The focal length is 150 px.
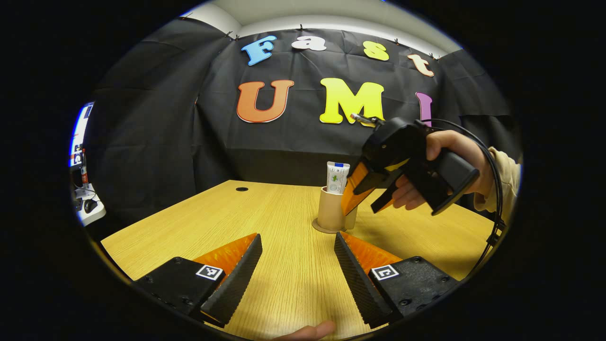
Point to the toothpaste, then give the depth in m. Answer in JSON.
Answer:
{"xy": [337, 177], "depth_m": 0.316}

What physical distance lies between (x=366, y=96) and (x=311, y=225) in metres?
0.731

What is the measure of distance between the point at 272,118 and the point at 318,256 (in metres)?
0.665

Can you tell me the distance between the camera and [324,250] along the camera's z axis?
0.250 metres

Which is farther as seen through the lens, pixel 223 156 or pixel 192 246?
pixel 223 156

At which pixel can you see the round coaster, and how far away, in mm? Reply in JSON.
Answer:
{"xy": [322, 229], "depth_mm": 329}

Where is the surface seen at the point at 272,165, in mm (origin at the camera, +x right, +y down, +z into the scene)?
(-131, -45, 712)

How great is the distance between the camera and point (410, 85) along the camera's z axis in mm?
565

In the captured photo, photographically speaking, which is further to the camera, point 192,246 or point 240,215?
point 240,215

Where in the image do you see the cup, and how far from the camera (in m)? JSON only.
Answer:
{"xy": [332, 211], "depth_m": 0.325}

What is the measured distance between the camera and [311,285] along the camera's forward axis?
15.9 cm

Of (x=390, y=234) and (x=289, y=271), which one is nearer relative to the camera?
(x=289, y=271)

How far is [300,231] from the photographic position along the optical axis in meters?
0.316

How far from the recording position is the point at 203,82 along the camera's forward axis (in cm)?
56.9

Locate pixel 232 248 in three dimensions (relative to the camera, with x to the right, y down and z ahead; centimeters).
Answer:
(-6.0, 7.5, 10.8)

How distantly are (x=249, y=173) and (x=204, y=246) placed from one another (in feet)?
1.787

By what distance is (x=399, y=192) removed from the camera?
0.687 ft

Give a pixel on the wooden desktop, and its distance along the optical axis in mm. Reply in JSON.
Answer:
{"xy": [199, 222], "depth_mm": 290}

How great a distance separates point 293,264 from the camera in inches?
8.16

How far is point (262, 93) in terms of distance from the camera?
66.0 cm

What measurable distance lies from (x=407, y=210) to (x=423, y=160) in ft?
1.237
